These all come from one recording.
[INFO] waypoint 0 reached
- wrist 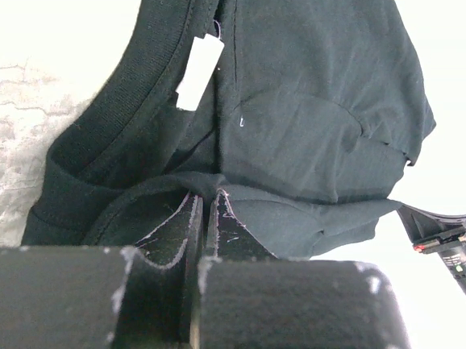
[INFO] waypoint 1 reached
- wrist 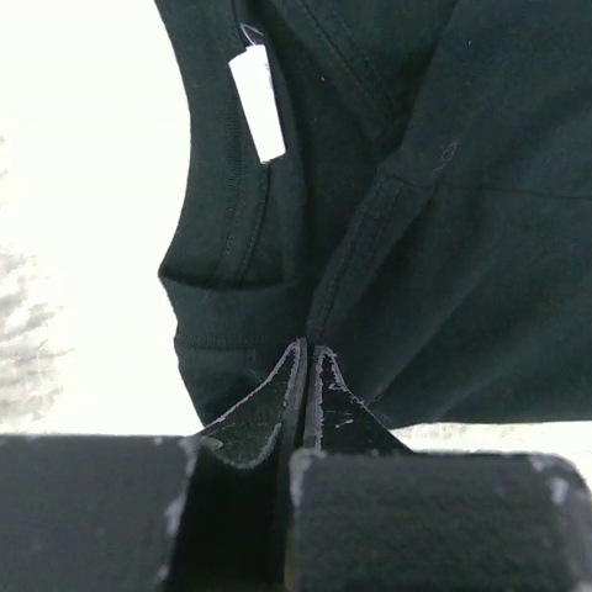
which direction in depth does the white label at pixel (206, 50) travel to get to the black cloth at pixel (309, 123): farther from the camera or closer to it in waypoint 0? Farther.
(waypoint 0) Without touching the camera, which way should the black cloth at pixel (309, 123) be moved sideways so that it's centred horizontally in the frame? Left.
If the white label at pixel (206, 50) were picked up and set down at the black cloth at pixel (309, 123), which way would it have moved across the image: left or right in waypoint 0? Right.
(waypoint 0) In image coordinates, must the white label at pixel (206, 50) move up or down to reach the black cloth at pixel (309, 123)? Down.
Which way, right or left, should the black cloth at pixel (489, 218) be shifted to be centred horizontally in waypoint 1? Left.
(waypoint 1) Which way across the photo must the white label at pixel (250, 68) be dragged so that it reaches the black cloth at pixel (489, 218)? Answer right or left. Right.
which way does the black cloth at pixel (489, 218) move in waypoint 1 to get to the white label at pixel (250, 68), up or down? Up.
